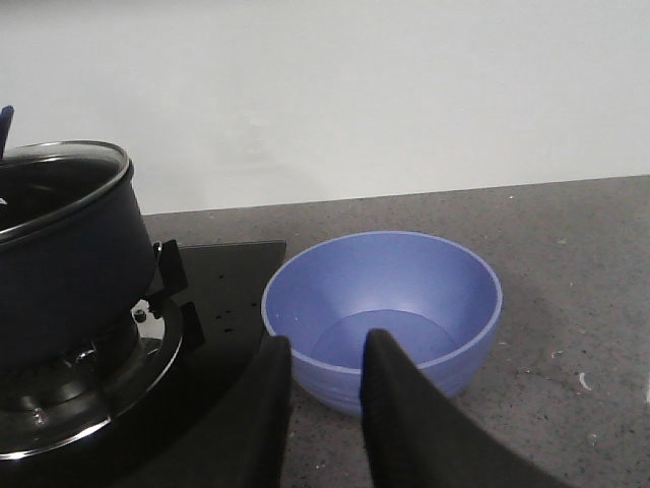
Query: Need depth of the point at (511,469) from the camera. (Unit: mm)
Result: 64 mm
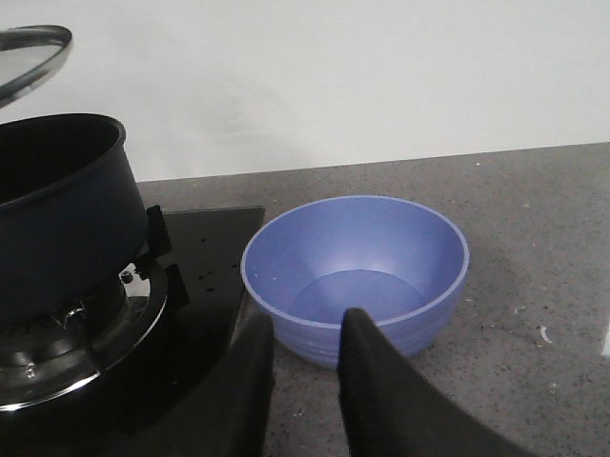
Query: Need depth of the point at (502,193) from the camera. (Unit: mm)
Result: 491 mm
